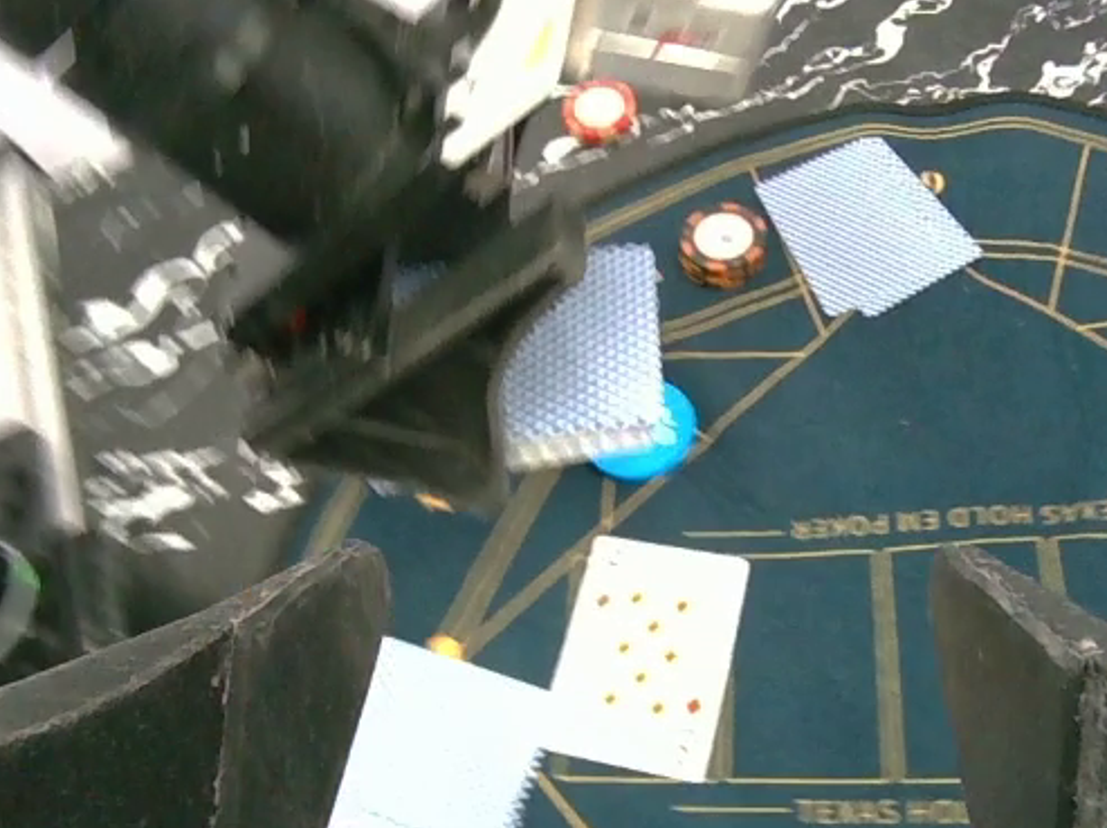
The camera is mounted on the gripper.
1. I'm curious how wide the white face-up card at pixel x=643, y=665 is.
66 millimetres
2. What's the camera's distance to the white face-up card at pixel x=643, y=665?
378 millimetres
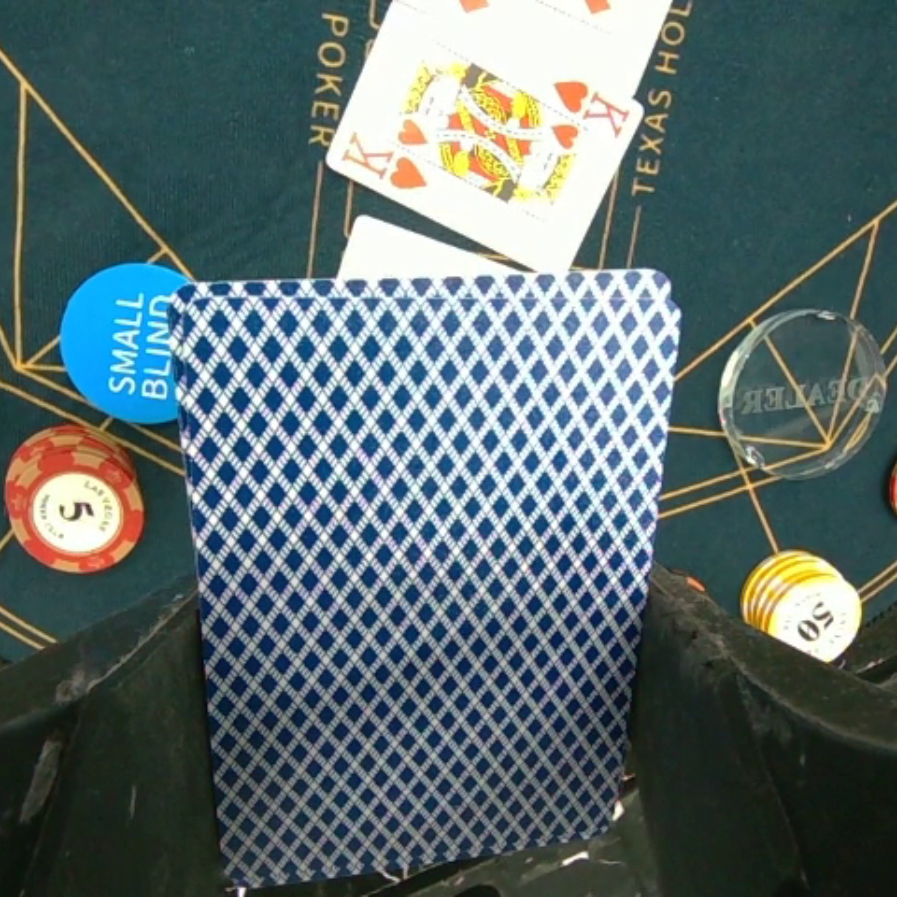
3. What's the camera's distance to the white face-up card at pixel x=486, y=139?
257 millimetres
